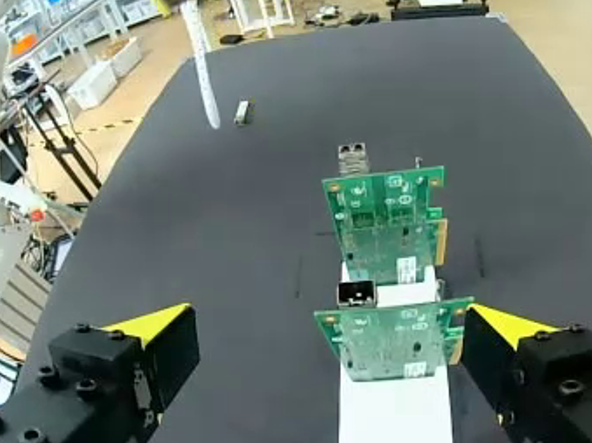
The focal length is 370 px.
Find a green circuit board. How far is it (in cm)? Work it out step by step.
Position in the image: (392, 232)
Edge pixels: (336, 234), (445, 222)
Apparent span = √((445 − 336)² + (234 − 222)²) = 110 px
Real span ≈ 6.8 cm
Depth = focal length × real span / apparent span = 370 × 6.8 / 110 = 22.9 cm
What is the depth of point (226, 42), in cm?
262.2
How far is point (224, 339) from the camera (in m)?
0.29
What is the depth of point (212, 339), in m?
0.29
